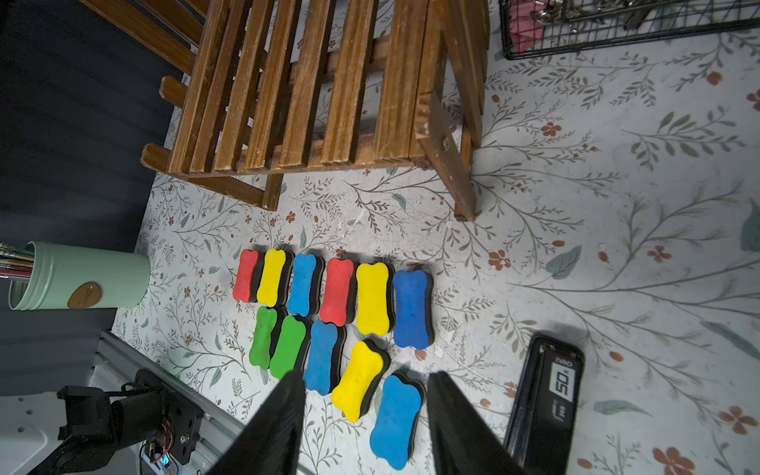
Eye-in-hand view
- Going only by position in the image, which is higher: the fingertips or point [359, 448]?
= the fingertips
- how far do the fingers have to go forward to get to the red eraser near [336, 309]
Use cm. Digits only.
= 17.7
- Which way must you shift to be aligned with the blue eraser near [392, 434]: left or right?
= right
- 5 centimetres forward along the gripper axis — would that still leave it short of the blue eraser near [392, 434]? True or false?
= true
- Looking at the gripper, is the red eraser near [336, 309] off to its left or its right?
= left
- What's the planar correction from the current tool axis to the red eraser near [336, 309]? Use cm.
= 3.9 left, 12.4 down
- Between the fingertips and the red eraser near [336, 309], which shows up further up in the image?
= the red eraser near [336, 309]
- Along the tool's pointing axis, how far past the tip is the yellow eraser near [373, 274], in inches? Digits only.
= 7.2
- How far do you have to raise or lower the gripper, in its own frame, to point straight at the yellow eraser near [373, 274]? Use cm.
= 8.2 down
